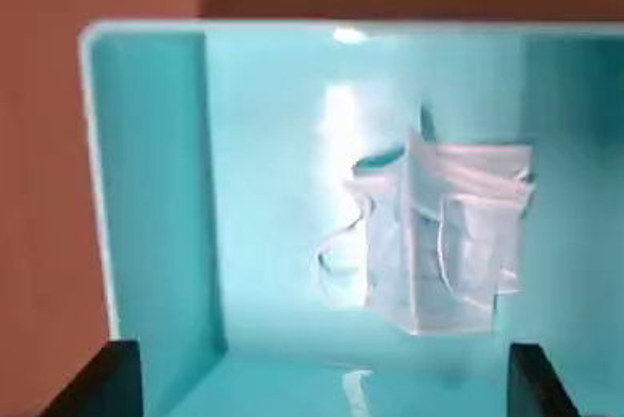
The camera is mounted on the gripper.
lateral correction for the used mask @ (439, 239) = right
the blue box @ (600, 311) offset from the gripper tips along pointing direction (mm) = 215
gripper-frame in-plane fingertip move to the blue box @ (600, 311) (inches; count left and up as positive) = [-5.9, -2.9]
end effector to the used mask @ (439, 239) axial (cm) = 22.2
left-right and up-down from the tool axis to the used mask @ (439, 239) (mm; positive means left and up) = [-52, -31]
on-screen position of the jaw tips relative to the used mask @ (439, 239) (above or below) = below
